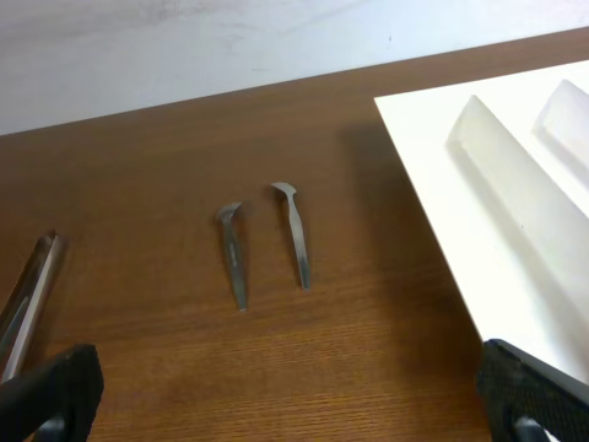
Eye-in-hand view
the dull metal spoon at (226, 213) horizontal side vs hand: left
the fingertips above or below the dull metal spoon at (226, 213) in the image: below
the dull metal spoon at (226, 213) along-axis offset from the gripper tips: 27.0 centimetres
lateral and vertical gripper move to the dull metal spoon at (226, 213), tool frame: 6.2 centimetres left / 8.5 centimetres down
